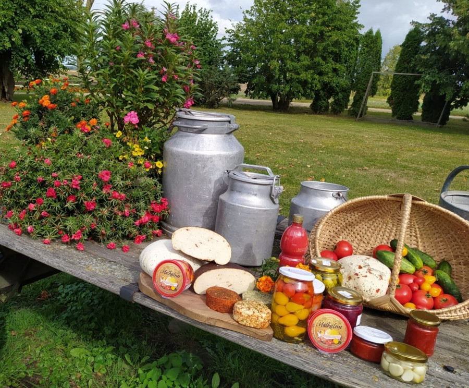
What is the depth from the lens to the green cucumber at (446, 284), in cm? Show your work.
Edge pixels: (438, 269), (459, 302)
Real size parallel to the image plane ≈ 16.3 cm
Apparent size = √((459 - 438)² + (302 - 269)²) = 39 px
Focal length ≈ 400 px
Depth = focal length · real size / apparent size = 400 · 16.3 / 39 = 167.2 cm
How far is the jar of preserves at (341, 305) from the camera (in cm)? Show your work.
Edge pixels: (327, 290), (361, 317)
Real size parallel to the image plane ≈ 14.7 cm
Apparent size = √((361 - 327)² + (317 - 290)²) = 43 px
Depth = focal length · real size / apparent size = 400 · 14.7 / 43 = 136.7 cm
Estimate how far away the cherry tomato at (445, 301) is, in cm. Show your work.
Edge pixels: (433, 307), (458, 302)
Real size parallel to the image plane ≈ 10.0 cm
Apparent size = √((458 - 433)² + (307 - 302)²) = 25 px
Depth = focal length · real size / apparent size = 400 · 10.0 / 25 = 160.0 cm
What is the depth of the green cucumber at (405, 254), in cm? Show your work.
Edge pixels: (391, 240), (423, 266)
Real size parallel to the image plane ≈ 18.1 cm
Apparent size = √((423 - 391)² + (266 - 240)²) = 41 px
Depth = focal length · real size / apparent size = 400 · 18.1 / 41 = 176.6 cm
